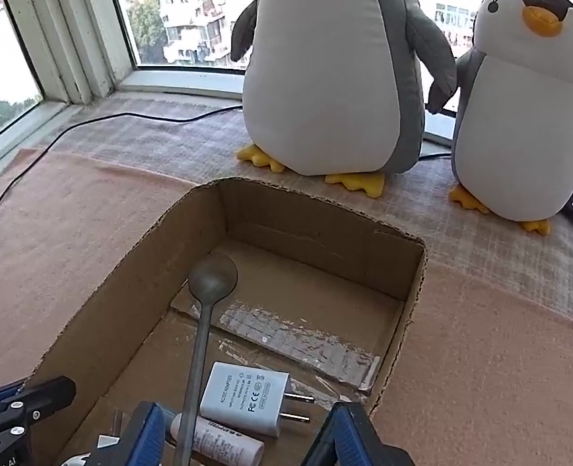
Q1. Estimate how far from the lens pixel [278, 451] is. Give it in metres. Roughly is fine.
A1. 0.21 metres

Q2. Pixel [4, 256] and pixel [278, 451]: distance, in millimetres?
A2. 338 millimetres

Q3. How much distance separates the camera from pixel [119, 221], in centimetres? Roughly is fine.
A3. 37 centimetres

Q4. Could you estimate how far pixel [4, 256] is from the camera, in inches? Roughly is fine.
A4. 14 inches

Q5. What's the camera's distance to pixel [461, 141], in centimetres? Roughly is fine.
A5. 33 centimetres

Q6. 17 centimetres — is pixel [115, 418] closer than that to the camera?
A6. no

